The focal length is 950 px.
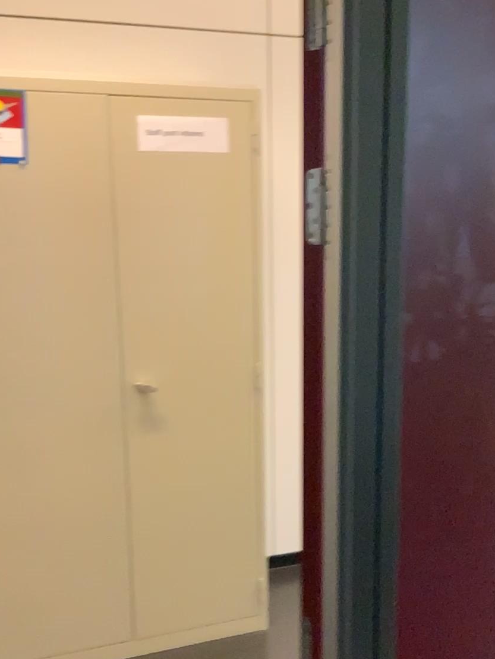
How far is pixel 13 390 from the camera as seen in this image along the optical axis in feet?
9.85

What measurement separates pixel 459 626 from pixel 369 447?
2.03 ft

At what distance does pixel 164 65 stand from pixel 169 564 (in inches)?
69.5

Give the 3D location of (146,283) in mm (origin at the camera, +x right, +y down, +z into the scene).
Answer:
(-321, -145, 3106)

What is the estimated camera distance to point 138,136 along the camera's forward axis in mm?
3025

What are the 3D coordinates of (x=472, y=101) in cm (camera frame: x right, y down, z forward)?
(43, -43, 182)

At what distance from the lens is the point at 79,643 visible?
10.4 feet

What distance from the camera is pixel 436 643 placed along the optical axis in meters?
1.94

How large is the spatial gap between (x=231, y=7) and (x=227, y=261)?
3.34 feet

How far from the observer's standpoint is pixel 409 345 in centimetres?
153

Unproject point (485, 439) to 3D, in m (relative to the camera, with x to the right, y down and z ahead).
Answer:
(0.49, 0.23, 1.95)

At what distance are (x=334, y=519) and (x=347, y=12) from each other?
0.79m

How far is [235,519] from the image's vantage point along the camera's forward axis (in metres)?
3.35

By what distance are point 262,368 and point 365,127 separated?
2.38m

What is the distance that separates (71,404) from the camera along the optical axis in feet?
10.1

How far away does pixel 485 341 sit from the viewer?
75.3 inches

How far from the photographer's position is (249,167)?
10.9ft
